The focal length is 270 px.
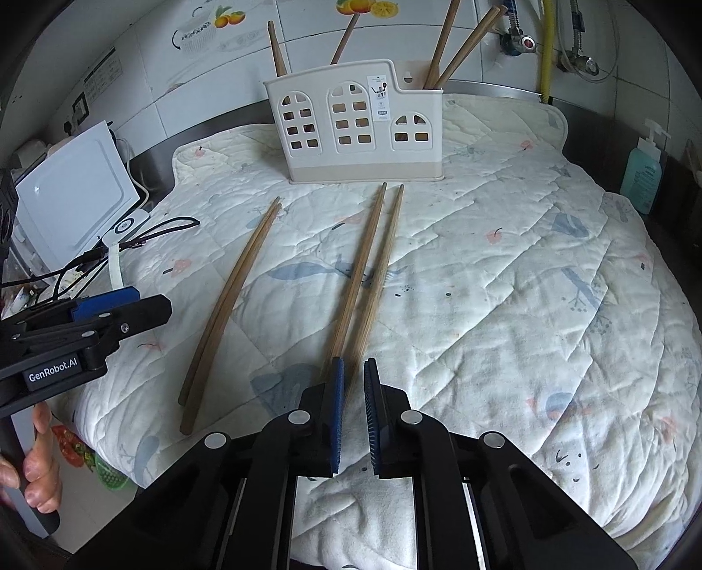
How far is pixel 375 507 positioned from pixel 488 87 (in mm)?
532

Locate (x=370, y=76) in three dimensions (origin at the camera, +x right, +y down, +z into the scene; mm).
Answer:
(19, -216, 197)

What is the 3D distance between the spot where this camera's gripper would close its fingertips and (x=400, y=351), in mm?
30

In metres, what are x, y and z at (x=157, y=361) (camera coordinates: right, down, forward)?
(-0.144, 0.047, 0.161)

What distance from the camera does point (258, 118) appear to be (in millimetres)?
389

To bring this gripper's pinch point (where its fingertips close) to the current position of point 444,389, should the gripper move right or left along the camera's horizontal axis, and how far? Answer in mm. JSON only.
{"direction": "right", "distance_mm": 46}

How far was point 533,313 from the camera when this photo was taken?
0.460 feet

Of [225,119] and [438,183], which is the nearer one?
[438,183]

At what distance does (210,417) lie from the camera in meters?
0.129

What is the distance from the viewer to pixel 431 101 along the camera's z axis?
0.210 metres

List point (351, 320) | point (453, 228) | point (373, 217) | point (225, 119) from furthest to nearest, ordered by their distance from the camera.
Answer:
point (225, 119)
point (373, 217)
point (453, 228)
point (351, 320)

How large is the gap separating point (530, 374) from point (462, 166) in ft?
0.913

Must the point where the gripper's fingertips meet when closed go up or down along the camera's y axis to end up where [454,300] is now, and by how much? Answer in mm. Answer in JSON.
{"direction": "up", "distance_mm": 35}

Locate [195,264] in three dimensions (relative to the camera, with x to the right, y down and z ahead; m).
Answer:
(-0.151, -0.033, 0.232)

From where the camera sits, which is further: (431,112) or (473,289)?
(431,112)

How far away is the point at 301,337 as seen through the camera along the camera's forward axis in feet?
0.522

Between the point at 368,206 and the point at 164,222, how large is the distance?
313mm

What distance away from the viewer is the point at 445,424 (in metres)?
0.112

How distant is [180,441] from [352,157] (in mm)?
303

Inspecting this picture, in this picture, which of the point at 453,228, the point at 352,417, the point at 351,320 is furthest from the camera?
the point at 453,228

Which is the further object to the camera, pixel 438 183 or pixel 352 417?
pixel 438 183

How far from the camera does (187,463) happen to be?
53 millimetres

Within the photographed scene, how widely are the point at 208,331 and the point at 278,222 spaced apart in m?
0.132

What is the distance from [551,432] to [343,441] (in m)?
0.103

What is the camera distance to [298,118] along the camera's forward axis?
249 millimetres

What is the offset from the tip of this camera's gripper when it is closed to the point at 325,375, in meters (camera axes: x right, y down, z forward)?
(-0.014, 0.004, 0.010)

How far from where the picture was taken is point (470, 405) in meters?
0.115
